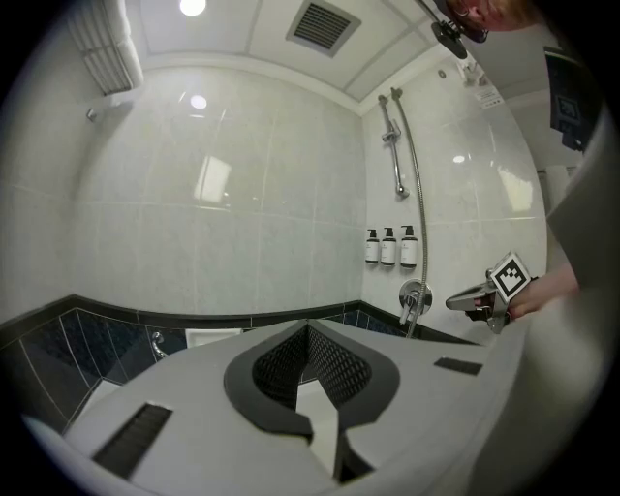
larger camera distance pixel (347,223) or the hose located at (421,213) = pixel (347,223)
farther one between pixel (430,199) and the wall rail located at (396,165) = the wall rail located at (396,165)
pixel (291,308) z distance from camera = 61.3 cm
pixel (417,189)/pixel (360,309) closer to camera = pixel (417,189)
viewer distance to pixel (325,289) = 68.8 cm
pixel (226,171) depth value = 48.5 cm
distance between the hose located at (421,213) and pixel (347,223) = 34.9 cm
